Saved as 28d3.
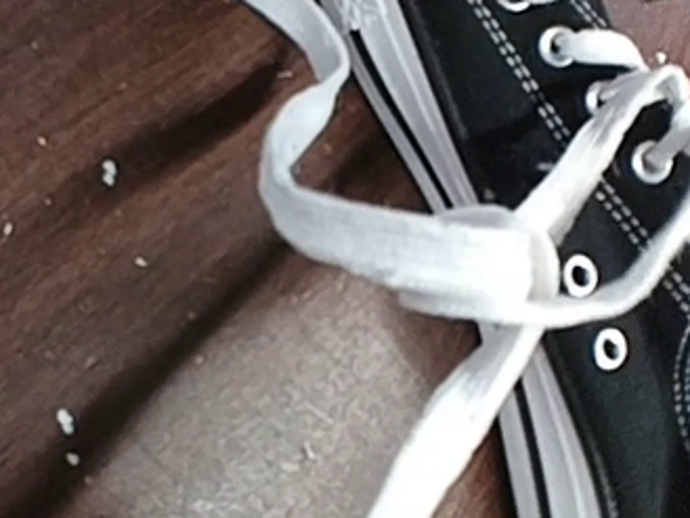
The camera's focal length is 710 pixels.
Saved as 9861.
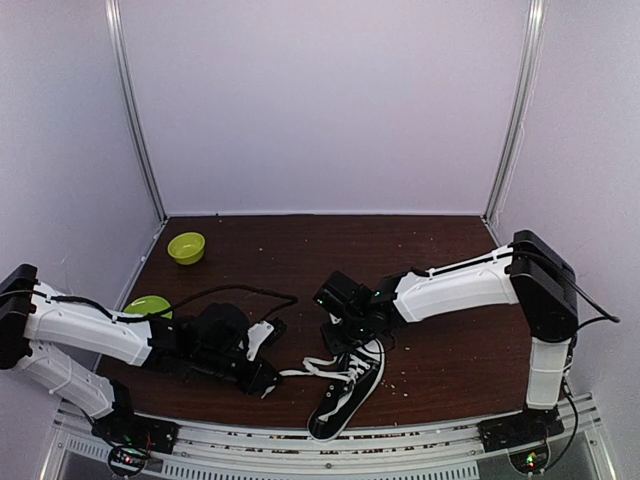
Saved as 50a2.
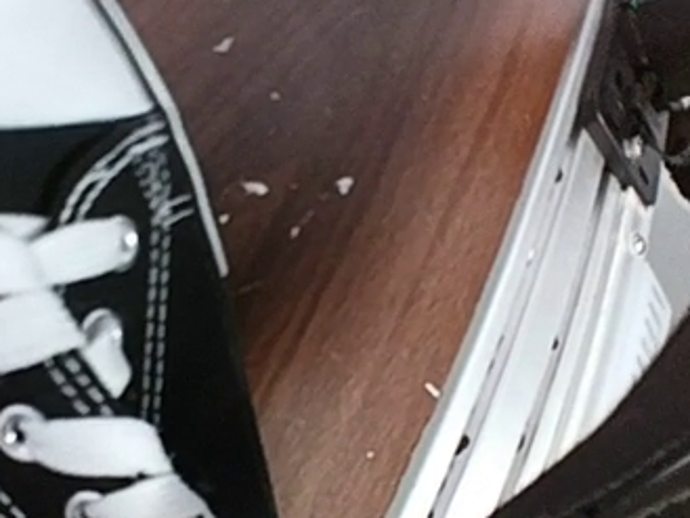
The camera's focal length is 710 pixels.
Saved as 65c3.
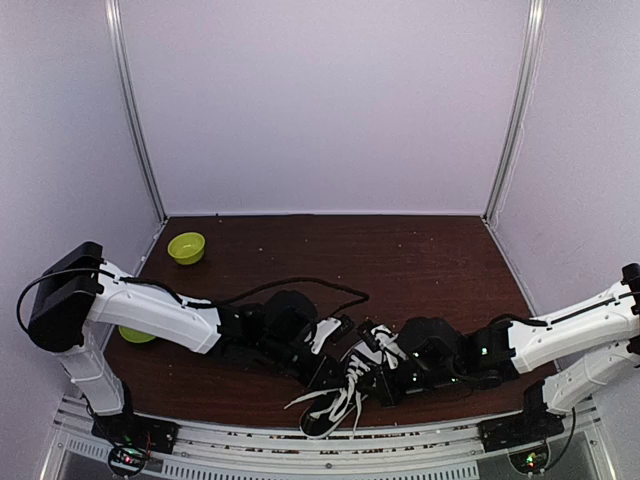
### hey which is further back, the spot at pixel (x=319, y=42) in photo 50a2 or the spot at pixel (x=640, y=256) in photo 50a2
The spot at pixel (x=640, y=256) in photo 50a2

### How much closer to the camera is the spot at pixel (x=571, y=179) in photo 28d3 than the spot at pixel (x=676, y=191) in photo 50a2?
25.9 centimeters

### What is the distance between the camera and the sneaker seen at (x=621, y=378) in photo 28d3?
About 14.8 centimeters

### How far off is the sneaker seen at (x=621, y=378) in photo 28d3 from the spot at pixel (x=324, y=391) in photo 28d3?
About 6.6 centimeters

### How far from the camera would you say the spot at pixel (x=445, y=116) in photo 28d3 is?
About 15.2 centimeters

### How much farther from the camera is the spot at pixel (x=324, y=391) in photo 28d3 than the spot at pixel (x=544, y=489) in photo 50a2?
6.5 centimeters

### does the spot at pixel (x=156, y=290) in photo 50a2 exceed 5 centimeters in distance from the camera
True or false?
True

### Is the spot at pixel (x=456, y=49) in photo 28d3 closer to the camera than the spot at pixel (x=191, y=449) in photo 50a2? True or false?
False

